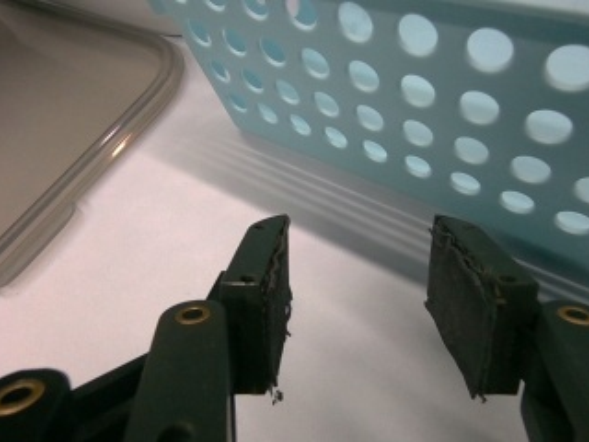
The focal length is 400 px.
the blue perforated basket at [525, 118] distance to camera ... 0.082 m
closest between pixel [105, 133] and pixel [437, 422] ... pixel [437, 422]
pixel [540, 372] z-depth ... 0.064 m
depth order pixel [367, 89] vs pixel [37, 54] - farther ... pixel [37, 54]
